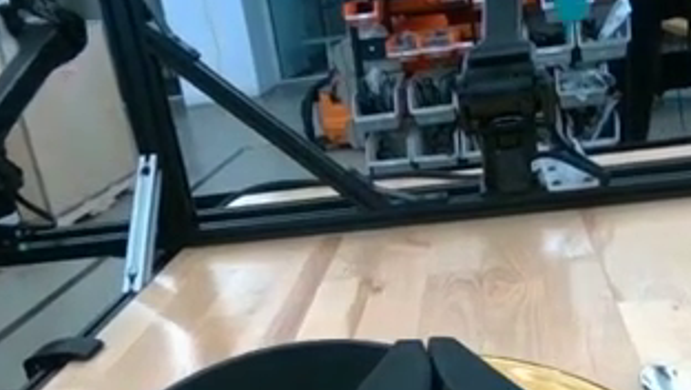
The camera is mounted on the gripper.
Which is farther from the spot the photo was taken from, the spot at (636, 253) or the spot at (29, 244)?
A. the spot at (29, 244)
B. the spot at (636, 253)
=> A
